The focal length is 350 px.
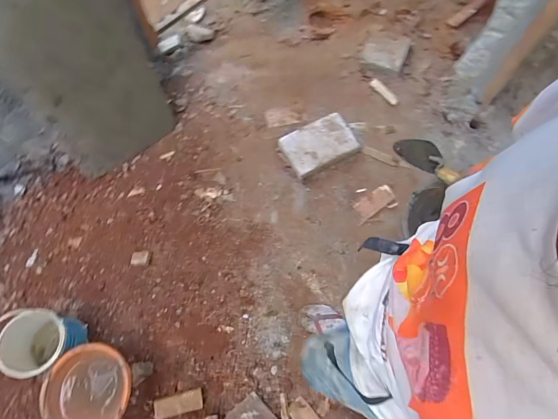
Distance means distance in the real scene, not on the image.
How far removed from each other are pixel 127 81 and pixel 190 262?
31.50 inches

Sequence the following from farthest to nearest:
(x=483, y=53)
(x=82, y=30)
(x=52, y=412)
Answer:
(x=483, y=53), (x=82, y=30), (x=52, y=412)

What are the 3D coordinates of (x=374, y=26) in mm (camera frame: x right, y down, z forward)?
(531, -1018, 1922)

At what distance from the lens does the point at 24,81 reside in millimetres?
1142

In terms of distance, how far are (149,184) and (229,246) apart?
18.60 inches

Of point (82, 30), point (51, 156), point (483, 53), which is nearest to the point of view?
point (82, 30)

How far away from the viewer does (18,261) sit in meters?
1.405

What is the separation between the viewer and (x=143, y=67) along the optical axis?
156.5 centimetres

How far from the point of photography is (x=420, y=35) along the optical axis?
76.78 inches

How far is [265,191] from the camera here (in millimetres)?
1524

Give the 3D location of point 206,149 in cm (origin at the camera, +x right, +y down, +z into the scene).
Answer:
(-33.7, -27.7, 159.8)

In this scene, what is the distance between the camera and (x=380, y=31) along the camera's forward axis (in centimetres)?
188.4

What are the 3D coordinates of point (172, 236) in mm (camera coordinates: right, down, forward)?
(-429, 109, 1397)

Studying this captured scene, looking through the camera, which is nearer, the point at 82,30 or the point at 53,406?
the point at 53,406

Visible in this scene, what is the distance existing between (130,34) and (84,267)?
3.265 feet

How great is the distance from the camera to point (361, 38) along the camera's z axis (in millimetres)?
1951

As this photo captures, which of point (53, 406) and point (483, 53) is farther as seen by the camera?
point (483, 53)

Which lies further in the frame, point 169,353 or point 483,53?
point 483,53

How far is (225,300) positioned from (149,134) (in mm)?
817

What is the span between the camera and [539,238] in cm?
19.7

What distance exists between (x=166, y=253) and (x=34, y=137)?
94.3 centimetres

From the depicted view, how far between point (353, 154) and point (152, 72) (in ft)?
3.339

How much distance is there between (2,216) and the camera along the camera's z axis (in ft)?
4.877
